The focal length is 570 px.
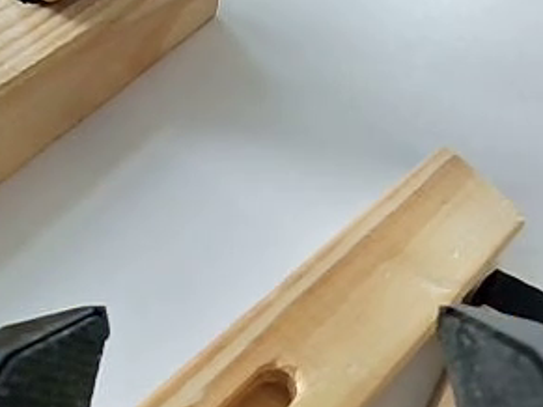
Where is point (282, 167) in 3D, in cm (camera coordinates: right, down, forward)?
(0.4, -1.1, 18.5)

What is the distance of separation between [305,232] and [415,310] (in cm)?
4.6

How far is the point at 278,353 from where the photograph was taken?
4.89 inches

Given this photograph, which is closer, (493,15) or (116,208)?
(116,208)

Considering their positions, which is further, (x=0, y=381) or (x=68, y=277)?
(x=68, y=277)

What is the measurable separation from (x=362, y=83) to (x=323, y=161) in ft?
0.15

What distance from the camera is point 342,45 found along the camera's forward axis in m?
0.23

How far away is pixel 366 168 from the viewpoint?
0.632 feet

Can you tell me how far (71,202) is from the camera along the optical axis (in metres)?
0.16

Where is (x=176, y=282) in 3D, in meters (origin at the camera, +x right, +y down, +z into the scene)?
(-0.025, 0.021, 0.151)

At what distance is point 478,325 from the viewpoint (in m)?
0.09

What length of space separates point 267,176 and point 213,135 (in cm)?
2.2

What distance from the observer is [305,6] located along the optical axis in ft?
0.78

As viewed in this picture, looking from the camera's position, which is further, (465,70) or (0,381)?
(465,70)

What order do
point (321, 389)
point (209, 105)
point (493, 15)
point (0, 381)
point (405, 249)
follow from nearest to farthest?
point (0, 381) → point (321, 389) → point (405, 249) → point (209, 105) → point (493, 15)

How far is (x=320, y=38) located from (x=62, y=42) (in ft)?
0.33

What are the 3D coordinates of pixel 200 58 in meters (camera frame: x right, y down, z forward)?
(-0.024, -0.049, 0.206)

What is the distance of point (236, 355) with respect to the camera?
0.401 feet

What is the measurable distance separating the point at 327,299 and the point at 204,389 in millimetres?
38

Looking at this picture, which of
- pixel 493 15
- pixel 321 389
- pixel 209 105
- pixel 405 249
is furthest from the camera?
pixel 493 15

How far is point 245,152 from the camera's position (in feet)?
0.61

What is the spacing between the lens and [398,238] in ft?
0.50
